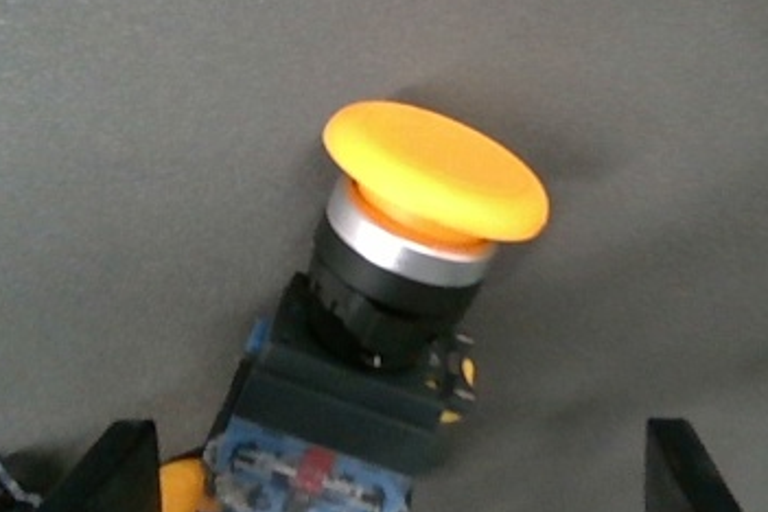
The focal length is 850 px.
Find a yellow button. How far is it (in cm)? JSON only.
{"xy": [423, 169], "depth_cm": 14.1}
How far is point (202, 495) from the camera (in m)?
0.155
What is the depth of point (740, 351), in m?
0.173
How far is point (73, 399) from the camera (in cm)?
16.9
